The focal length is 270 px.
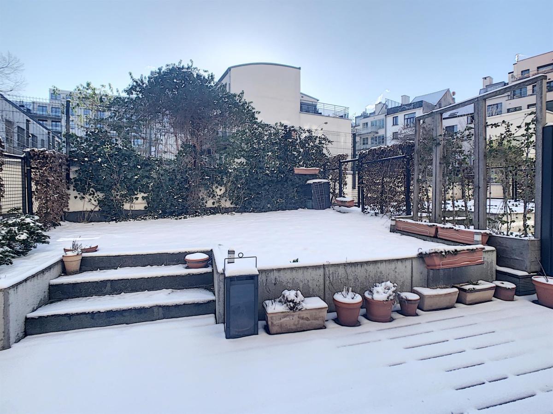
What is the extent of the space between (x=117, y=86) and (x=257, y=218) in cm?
510

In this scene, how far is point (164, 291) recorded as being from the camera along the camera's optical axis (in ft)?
9.91

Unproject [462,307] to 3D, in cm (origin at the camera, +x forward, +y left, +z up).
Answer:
(305, -209, -112)

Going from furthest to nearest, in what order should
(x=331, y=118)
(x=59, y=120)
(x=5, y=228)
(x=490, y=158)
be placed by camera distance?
(x=59, y=120) > (x=331, y=118) > (x=490, y=158) > (x=5, y=228)

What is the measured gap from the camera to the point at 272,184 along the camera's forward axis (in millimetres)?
8266

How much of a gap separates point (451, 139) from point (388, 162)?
2.21 meters

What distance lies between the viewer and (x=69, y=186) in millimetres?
6430

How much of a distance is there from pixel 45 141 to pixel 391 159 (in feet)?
33.7

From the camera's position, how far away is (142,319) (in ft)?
8.74

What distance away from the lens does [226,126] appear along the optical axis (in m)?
7.71

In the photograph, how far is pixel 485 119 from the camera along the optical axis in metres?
3.91

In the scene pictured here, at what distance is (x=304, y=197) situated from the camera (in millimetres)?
8766

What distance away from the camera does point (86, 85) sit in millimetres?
7031

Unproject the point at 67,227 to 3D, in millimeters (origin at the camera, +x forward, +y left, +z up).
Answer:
(5773, 4449, -436)

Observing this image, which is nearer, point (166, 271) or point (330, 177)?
point (166, 271)

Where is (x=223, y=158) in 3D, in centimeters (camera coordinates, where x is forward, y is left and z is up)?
(777, 151, 139)

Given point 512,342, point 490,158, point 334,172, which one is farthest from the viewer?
point 334,172

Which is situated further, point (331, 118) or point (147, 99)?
point (331, 118)

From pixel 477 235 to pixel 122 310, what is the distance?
13.8ft

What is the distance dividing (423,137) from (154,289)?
5.04 metres

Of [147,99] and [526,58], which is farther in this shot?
[526,58]

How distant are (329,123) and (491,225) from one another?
15.1m

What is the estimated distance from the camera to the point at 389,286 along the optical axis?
275 centimetres
